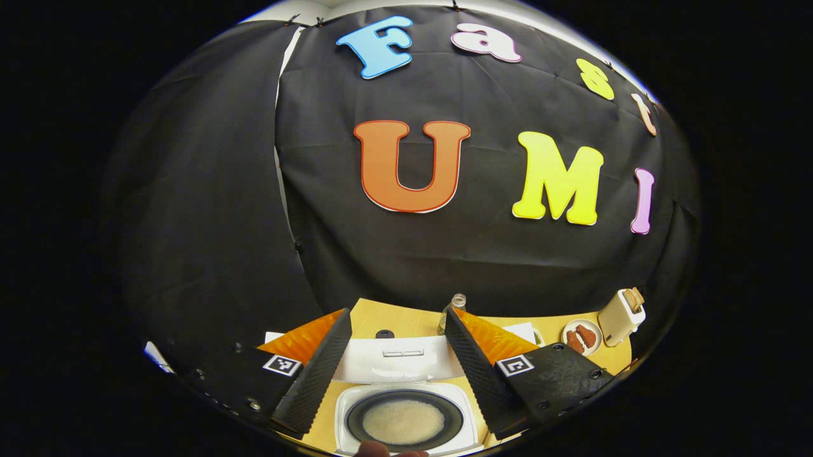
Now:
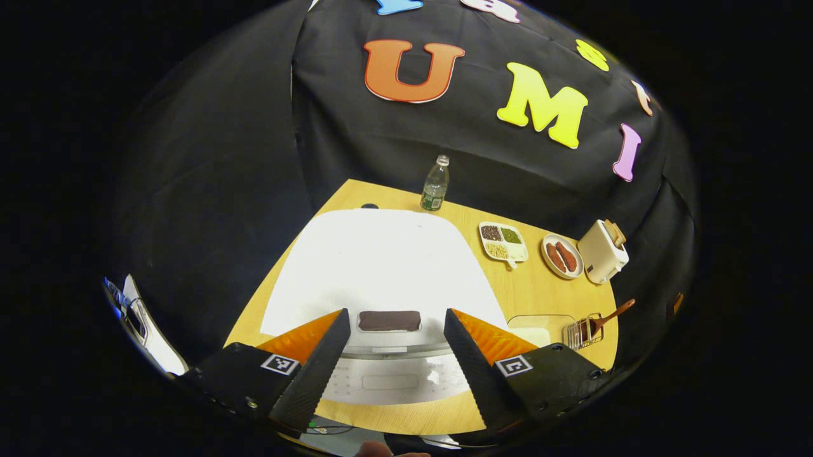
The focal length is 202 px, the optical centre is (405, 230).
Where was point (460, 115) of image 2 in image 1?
[472, 221]
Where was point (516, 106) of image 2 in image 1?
[532, 195]
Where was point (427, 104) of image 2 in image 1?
[435, 212]
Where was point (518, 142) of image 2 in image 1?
[535, 237]
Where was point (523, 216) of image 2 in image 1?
[542, 308]
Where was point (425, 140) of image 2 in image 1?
[437, 255]
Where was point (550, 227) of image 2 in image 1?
[570, 310]
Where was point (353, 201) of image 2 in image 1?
[367, 326]
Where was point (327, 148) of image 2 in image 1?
[333, 262]
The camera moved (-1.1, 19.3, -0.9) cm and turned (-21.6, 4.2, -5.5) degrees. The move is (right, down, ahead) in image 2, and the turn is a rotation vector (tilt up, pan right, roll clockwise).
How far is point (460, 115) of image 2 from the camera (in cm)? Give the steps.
In image 1: (472, 221)
Lens distortion: too large to triangulate
Depth ≈ 51.8 cm
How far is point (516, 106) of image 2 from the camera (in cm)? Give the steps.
In image 1: (532, 195)
Lens distortion: too large to triangulate
Depth ≈ 45.3 cm
